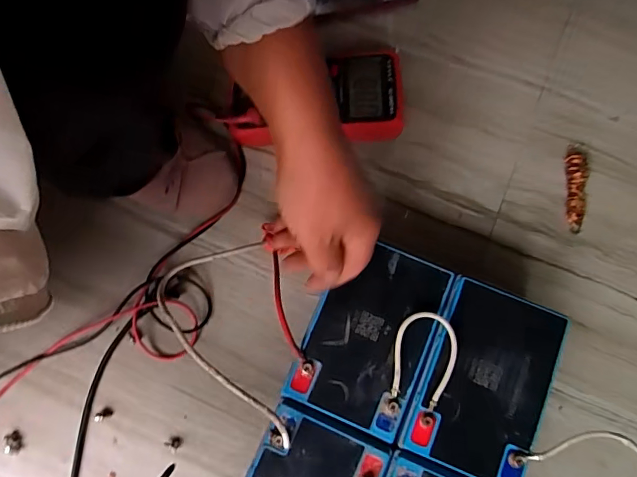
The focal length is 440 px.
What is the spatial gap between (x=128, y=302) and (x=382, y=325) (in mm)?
263

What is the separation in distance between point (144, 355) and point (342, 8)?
0.459 meters

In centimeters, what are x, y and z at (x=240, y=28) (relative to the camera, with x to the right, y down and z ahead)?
(-4.2, -11.3, 23.9)

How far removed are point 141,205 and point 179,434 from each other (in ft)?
0.795

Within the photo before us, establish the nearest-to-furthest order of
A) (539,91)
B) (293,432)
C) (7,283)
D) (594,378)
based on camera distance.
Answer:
1. (7,283)
2. (293,432)
3. (594,378)
4. (539,91)

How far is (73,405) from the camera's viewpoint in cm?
44.7

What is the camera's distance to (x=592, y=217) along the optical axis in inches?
19.19

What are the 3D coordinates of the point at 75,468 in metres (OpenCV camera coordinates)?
(-0.239, 0.227, 0.435)

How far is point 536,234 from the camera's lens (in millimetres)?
482

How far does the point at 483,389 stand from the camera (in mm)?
357

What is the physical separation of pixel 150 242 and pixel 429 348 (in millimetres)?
310

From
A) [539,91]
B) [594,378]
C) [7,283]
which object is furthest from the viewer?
[539,91]

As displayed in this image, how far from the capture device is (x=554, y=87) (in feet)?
1.692

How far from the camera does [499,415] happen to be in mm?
354

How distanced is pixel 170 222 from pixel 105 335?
134 mm

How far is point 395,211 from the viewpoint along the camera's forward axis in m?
0.488

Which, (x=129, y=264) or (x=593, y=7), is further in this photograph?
(x=593, y=7)

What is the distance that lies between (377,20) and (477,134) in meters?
0.184

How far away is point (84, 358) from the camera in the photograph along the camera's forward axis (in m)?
0.456

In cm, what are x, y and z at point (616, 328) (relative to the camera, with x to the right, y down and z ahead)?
(31.1, 9.3, 46.1)

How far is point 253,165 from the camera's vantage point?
50.0cm

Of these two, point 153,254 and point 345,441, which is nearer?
point 345,441

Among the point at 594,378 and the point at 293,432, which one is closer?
the point at 293,432
